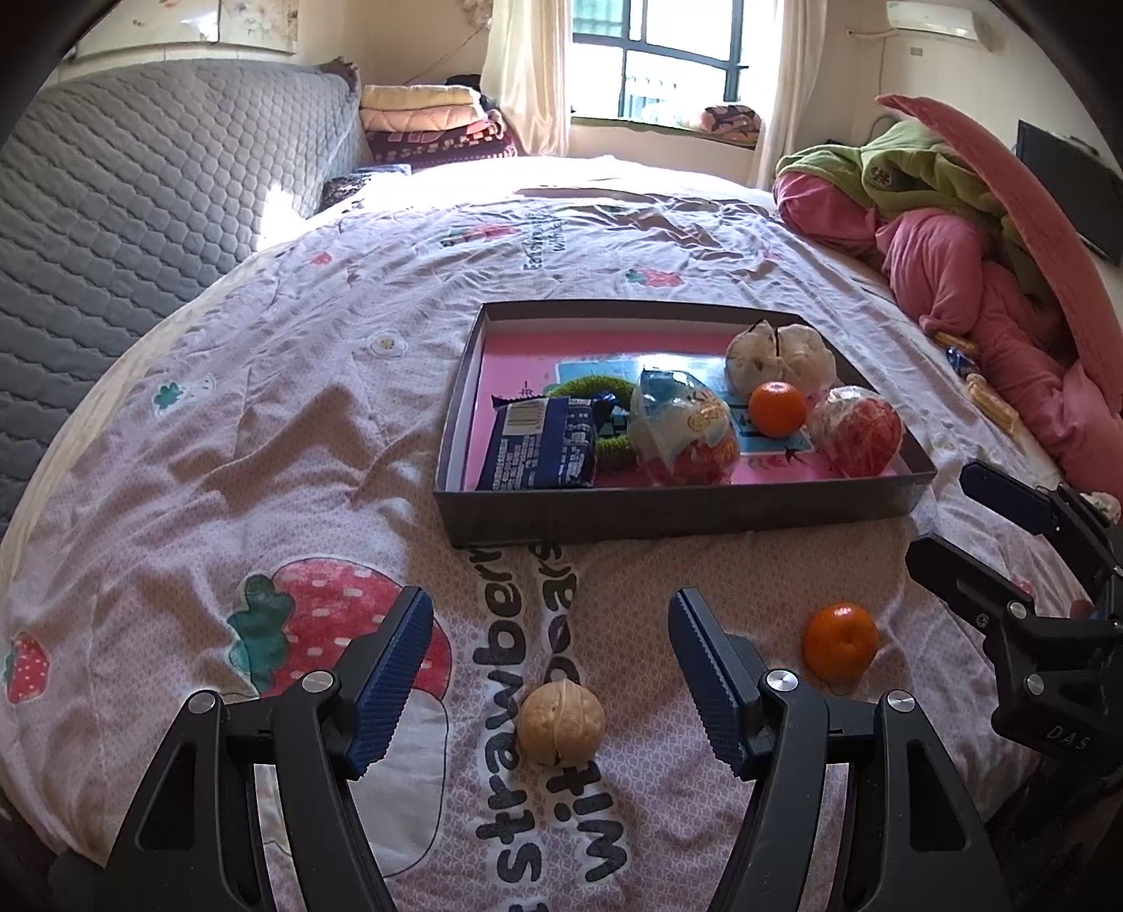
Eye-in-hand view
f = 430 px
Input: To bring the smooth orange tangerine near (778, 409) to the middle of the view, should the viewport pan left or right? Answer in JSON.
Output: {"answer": "right"}
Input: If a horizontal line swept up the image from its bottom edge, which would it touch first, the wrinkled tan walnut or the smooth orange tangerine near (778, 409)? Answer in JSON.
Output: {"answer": "the wrinkled tan walnut"}
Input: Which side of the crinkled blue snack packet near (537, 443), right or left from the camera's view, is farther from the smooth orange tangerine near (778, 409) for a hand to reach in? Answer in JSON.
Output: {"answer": "left"}
